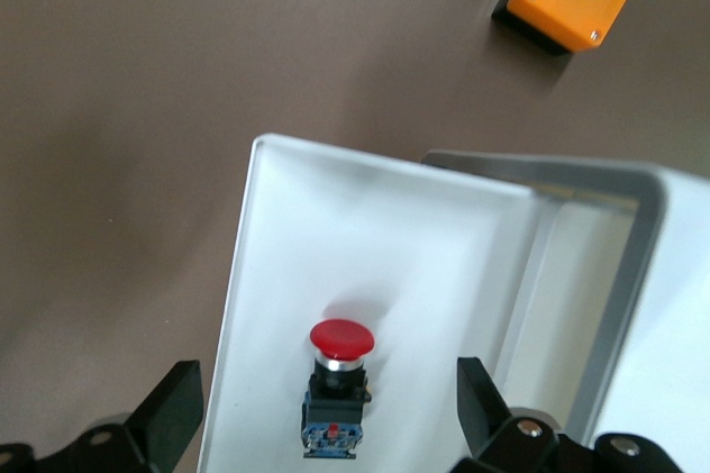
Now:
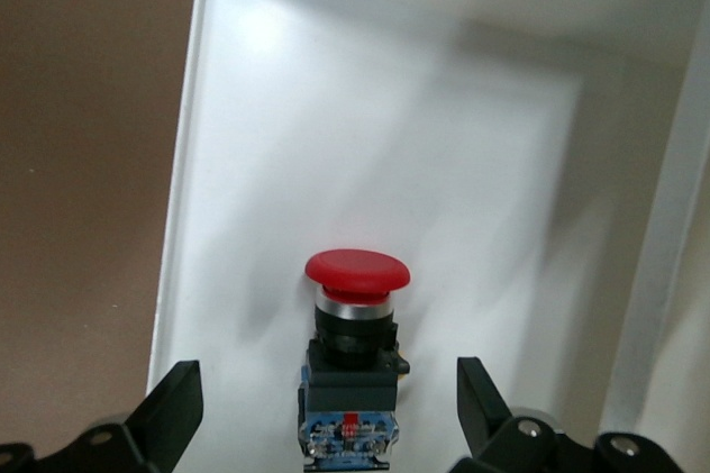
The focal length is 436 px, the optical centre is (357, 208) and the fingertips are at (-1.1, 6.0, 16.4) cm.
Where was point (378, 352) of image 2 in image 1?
[352, 387]
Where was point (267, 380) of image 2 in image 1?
[283, 398]
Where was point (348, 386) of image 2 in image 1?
[332, 408]
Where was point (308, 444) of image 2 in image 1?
[307, 440]
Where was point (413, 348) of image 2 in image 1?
[375, 385]
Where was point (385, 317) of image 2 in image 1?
[358, 368]
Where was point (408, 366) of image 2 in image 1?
[370, 397]
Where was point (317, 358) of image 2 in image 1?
[314, 389]
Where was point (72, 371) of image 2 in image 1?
[133, 368]
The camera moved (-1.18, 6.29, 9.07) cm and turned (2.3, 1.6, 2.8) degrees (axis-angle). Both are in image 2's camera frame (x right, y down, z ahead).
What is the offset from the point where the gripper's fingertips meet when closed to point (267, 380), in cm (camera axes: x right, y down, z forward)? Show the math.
Match in image 1: (283, 398)
Lens distortion: small
With the camera's turn undone = (283, 398) rotated by (-2.3, -1.6, -2.8) degrees = (279, 424)
Disparity in y = 424 − 380 = 44 px
Pixels from centre = 424 − 208 = 216 px
Depth = (focal length × move down − pixels from centre × move ahead) ÷ disparity = (436 × 6.29 − 216 × 9.07) ÷ 44 = (2742.44 − 1959.12) ÷ 44 = 783.32 ÷ 44 = 17.8 cm
Right of the camera = (x − centre x) × depth ÷ focal length = (267 − 357) × 17.8 ÷ 436 = -3.7 cm
Down from the camera = (y − centre y) × depth ÷ focal length = (380 − 208) × 17.8 ÷ 436 = 7.0 cm
Offset = (right, down, depth) − fingertips = (-3.7, 7.0, 17.8) − (-1.1, 6.0, 16.4) = (-2.6, 1.0, 1.4) cm
Between the fingers? maybe
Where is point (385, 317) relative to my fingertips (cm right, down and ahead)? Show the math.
Match in image 1: (358, 368)
Lens distortion: small
With the camera's turn undone = (358, 368) rotated by (-2.3, -1.6, -2.8) degrees = (354, 388)
Disparity in y = 388 − 317 = 71 px
Pixels from centre = 388 − 208 = 180 px
Depth = (focal length × move down − pixels from centre × move ahead) ÷ disparity = (436 × 6.29 − 180 × 9.07) ÷ 71 = (2742.44 − 1632.6) ÷ 71 = 1109.84 ÷ 71 = 15.6 cm
Right of the camera = (x − centre x) × depth ÷ focal length = (385 − 357) × 15.6 ÷ 436 = 1.0 cm
Down from the camera = (y − centre y) × depth ÷ focal length = (317 − 208) × 15.6 ÷ 436 = 3.9 cm
Offset = (right, down, depth) − fingertips = (1.0, 3.9, 15.6) − (-1.1, 6.0, 16.4) = (2.1, -2.1, -0.8) cm
Between the fingers? no
